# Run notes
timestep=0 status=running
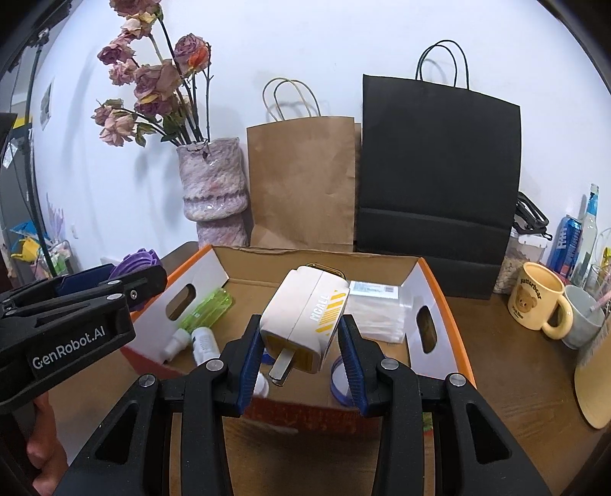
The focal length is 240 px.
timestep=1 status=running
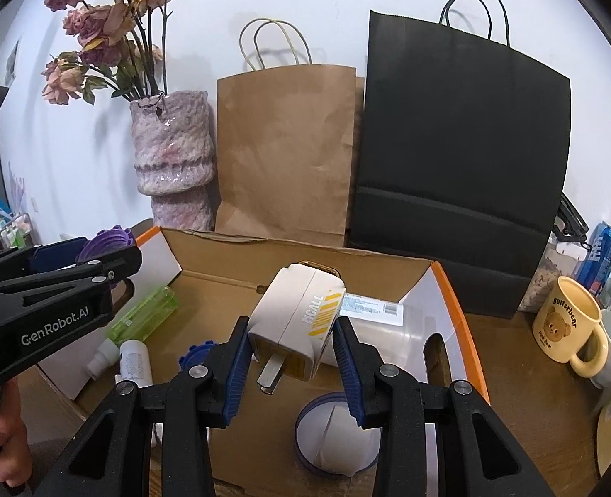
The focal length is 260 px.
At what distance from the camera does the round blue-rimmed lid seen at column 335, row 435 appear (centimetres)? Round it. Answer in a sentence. In camera coordinates, the round blue-rimmed lid seen at column 335, row 435 has a depth of 14 centimetres.
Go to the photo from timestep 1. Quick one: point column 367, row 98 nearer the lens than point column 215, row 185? Yes.
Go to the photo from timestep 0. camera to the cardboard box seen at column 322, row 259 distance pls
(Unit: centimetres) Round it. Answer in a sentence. The cardboard box seen at column 322, row 259 has a depth from the camera of 33 centimetres.
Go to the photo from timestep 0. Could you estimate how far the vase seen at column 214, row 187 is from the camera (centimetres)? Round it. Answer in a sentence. Along the camera's viewing axis, the vase seen at column 214, row 187 is 37 centimetres out.
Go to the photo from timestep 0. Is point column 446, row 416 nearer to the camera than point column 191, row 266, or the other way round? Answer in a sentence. In the comparison between point column 191, row 266 and point column 446, row 416, the closer to the camera is point column 446, row 416.
